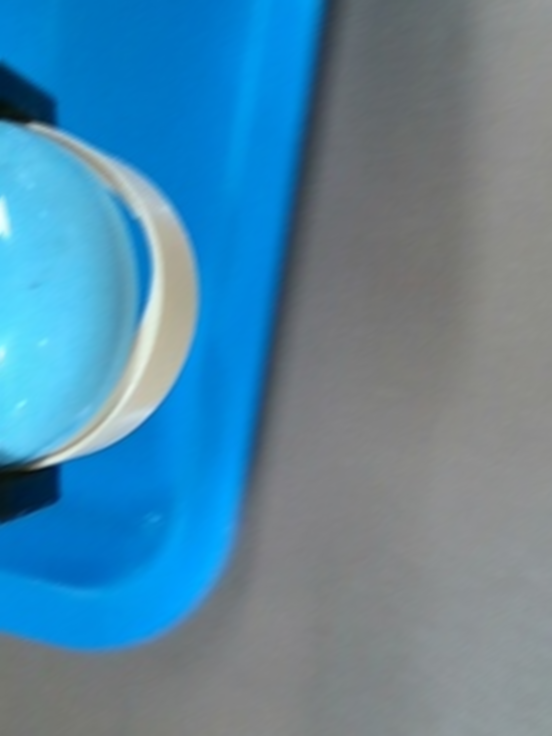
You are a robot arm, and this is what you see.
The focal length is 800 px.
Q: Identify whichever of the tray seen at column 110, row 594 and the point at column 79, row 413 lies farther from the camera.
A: The tray seen at column 110, row 594 is further.
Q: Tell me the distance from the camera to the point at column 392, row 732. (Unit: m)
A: It's 0.201 m away.
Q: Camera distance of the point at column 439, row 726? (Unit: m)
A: 0.198 m or so.
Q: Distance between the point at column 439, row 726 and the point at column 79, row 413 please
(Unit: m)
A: I get 0.133 m.
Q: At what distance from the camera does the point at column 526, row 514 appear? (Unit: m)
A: I'd say 0.194 m.
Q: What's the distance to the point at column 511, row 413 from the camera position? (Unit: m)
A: It's about 0.195 m away.
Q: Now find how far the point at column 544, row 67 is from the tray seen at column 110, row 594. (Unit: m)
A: Estimated: 0.164 m.
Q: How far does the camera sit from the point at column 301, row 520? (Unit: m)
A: The depth is 0.207 m.
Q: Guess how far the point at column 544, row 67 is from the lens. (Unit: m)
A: I'd estimate 0.194 m.
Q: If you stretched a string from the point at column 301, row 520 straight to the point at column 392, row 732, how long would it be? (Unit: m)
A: Around 0.058 m, point to point.
